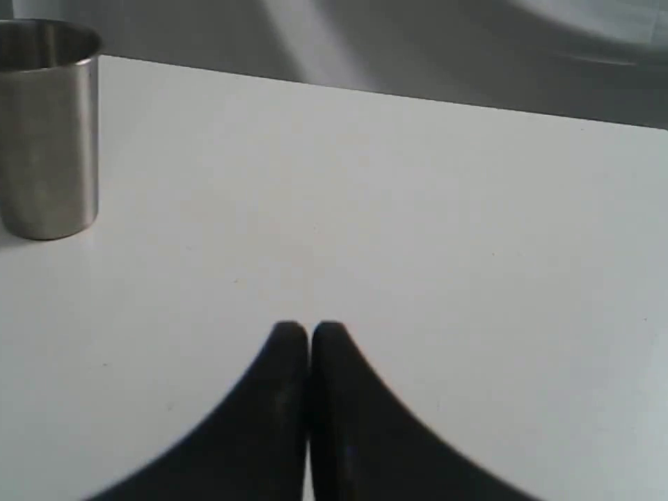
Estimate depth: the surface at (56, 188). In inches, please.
14.6 inches
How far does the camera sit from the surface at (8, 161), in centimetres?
35.1 centimetres
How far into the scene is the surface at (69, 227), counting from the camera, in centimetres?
39.5 centimetres
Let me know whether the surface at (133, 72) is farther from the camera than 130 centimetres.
No
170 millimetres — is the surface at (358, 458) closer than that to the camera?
Yes
